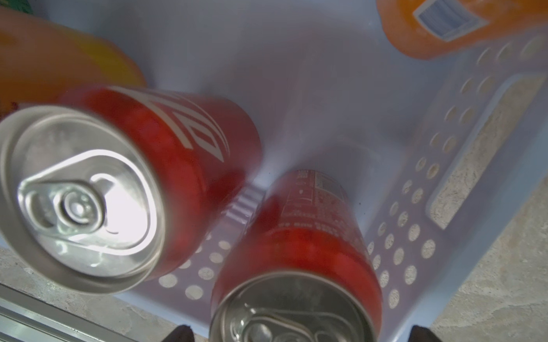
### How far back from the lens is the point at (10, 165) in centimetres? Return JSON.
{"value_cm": 8.3}

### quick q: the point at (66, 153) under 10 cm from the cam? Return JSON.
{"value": true}

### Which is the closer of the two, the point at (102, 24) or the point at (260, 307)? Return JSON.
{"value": "point at (260, 307)"}

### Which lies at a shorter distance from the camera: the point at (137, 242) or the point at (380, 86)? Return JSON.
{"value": "point at (137, 242)"}

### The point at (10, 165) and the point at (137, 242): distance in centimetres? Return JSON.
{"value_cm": 4.0}

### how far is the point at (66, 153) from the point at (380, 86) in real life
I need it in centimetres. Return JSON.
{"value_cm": 15.7}

